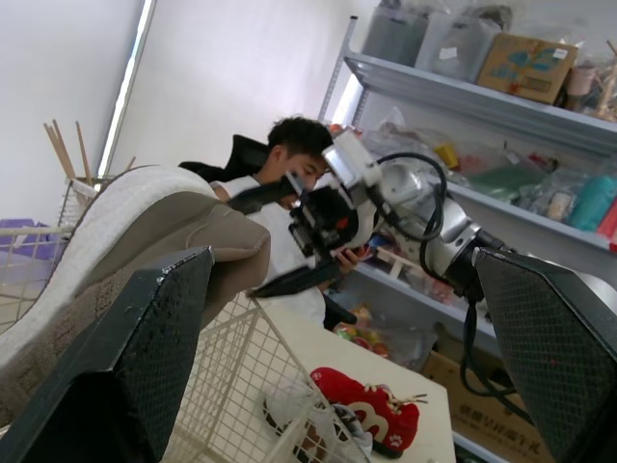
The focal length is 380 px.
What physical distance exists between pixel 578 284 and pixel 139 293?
0.081 meters

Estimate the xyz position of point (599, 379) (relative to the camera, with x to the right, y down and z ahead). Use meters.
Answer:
(0.046, 0.024, 0.060)

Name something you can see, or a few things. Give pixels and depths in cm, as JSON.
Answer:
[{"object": "leaning shoe", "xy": [126, 242], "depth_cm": 20.0}]

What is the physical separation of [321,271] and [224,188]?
0.742 m

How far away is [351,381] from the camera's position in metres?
0.541

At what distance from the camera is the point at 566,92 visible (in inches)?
53.10

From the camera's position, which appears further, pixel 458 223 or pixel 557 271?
pixel 458 223

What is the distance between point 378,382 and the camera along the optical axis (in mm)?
670

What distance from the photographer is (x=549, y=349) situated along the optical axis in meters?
0.072

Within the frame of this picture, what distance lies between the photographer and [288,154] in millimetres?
1078

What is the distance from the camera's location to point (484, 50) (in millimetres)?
1392

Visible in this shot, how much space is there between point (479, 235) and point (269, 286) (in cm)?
21.8

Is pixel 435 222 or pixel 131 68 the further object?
pixel 131 68

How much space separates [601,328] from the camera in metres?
0.061

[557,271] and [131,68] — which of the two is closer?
[557,271]

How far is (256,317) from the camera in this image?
316mm

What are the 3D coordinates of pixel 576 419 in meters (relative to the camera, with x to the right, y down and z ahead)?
(0.046, 0.032, 0.065)

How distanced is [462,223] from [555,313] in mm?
321
